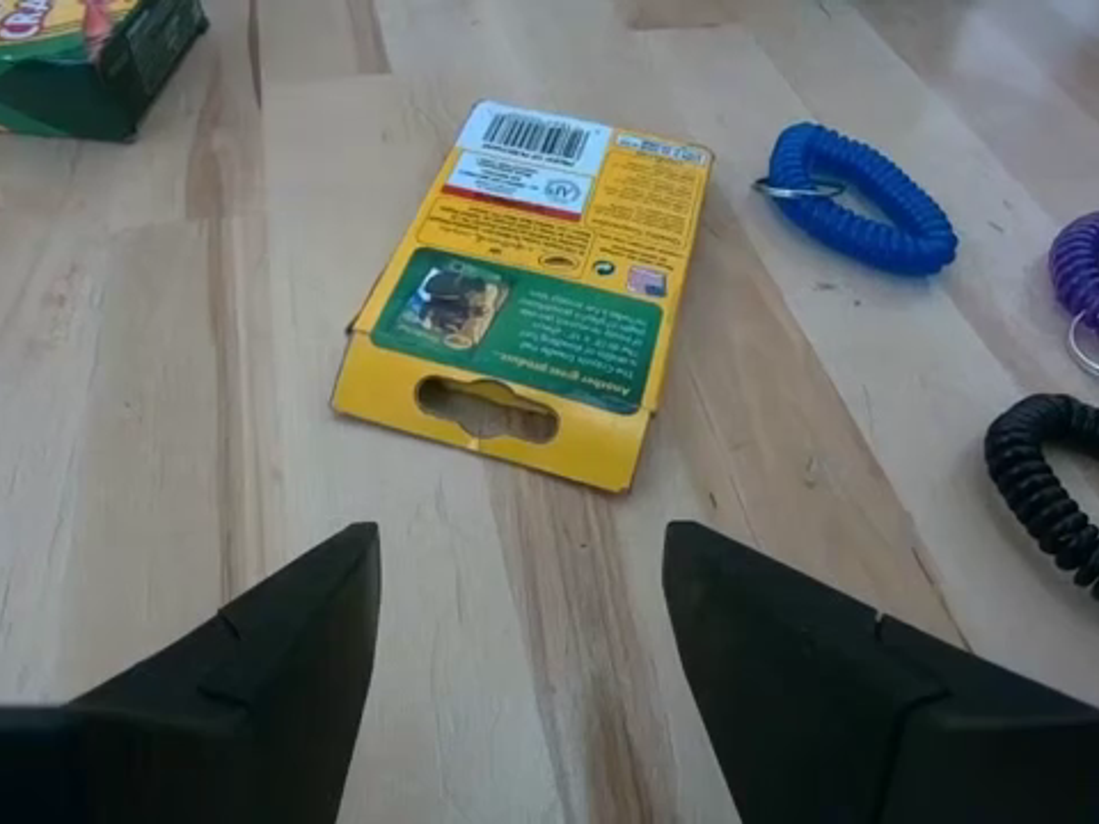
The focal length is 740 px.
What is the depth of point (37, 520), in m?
0.151
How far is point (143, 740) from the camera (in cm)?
4.1
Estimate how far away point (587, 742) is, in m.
0.128
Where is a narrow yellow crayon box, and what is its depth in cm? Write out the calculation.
Position in the image: (516, 317)
Opposite edges: (400, 245), (673, 322)
Size in the image = sqrt((673 - 400)**2 + (322 - 245)**2) = 284 px
Actual size ~ 6.9 cm
Distance from the camera = focal length * actual size / size in the image = 740 * 6.9 / 284 = 18.0 cm
